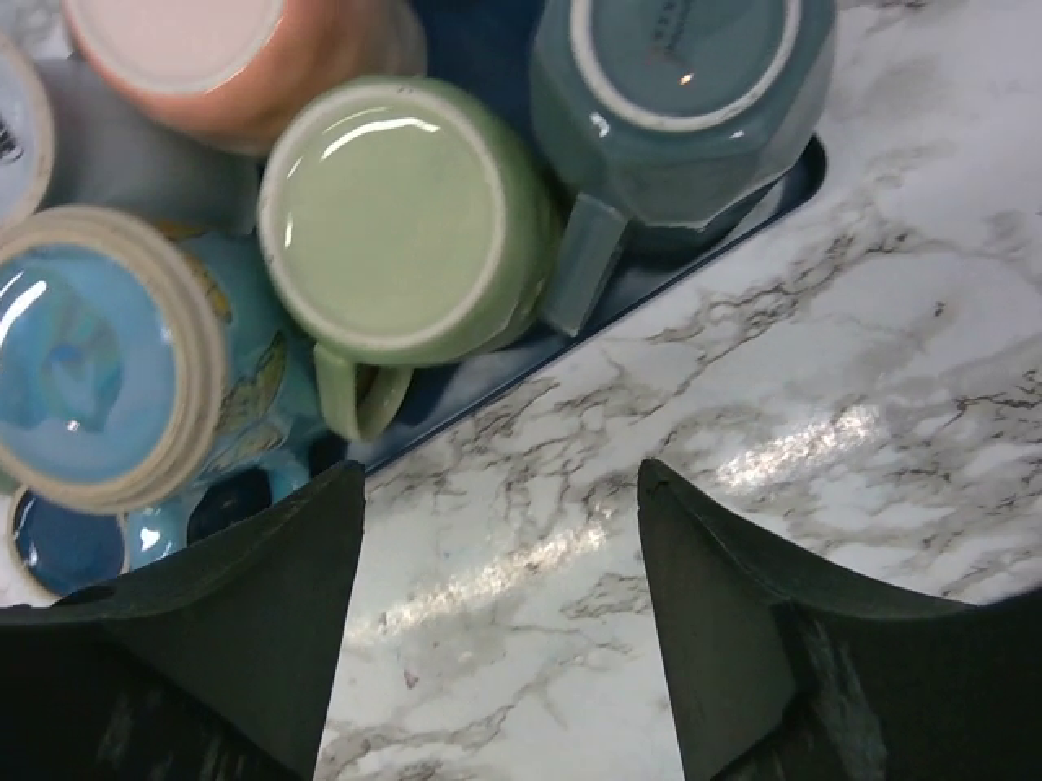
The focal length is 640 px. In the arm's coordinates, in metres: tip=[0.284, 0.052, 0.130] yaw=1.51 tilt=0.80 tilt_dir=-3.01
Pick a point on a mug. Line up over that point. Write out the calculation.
Mug: at (411, 226)
Going straight down, the gripper lands at: (565, 415)
Error right in the picture ≈ -0.030 m
Error up in the picture ≈ 0.062 m
Picture right, in the arm's axes = (cos(yaw), sin(yaw)) = (cos(1.51), sin(1.51)) = (0.061, 0.998)
Picture up, in the arm's axes = (-sin(yaw), cos(yaw)) = (-0.998, 0.061)
Move = error right * picture right + error up * picture up = -0.030 * (0.061, 0.998) + 0.062 * (-0.998, 0.061) = (-0.064, -0.026) m
New position = tip + move = (0.284, 0.052) + (-0.064, -0.026) = (0.220, 0.026) m
Distance to move = sqrt((-0.064)^2 + (-0.026)^2) = 0.069 m
Already lined up (within 0.02 m)? 0.069 >= 0.02, so no
